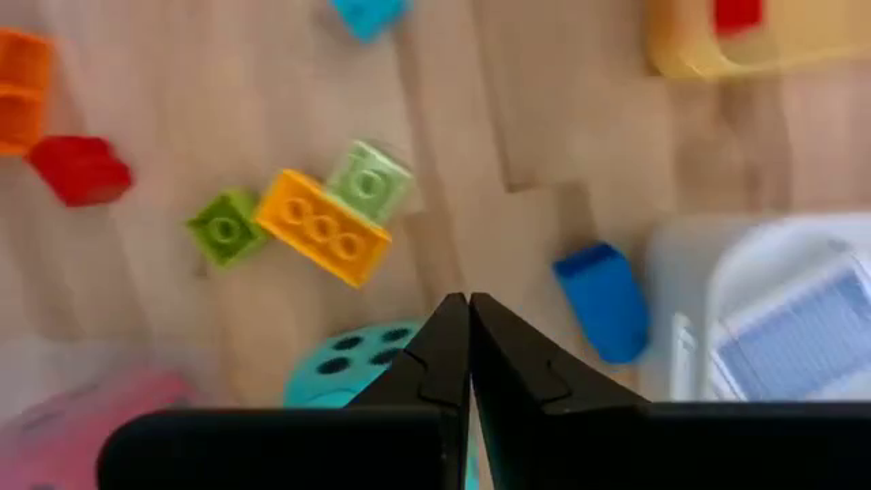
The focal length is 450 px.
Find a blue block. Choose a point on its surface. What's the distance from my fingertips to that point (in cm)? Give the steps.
Where the fingertips would meet: pixel (477, 318), depth ≈ 10.9 cm
Blue block: pixel (603, 300), depth ≈ 21.3 cm
Ahead = object depth - fingertip depth = 21.3 - 10.9 = 10.4 cm
Right of the fingertips ≈ 7.1 cm
Down from the fingertips ≈ 0.9 cm
Straight-line distance = √(ahead² + right² + down²) = √(10.4² + 7.1² + 0.9²) = 12.6 cm
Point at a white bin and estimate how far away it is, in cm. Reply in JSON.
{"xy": [762, 313], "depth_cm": 22.6}
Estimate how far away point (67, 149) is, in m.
0.217
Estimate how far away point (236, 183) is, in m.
0.246
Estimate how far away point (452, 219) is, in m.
0.243
